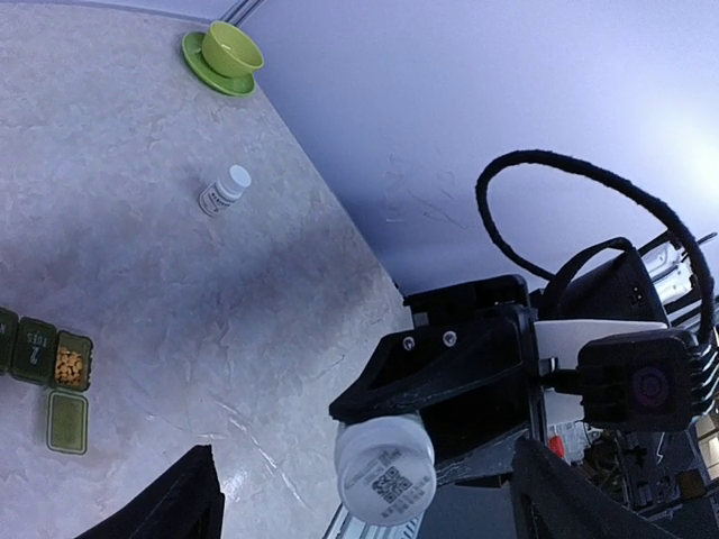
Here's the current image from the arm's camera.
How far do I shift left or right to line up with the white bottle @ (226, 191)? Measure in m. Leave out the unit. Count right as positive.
-0.142

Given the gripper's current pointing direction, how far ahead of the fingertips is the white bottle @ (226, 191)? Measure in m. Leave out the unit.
0.333

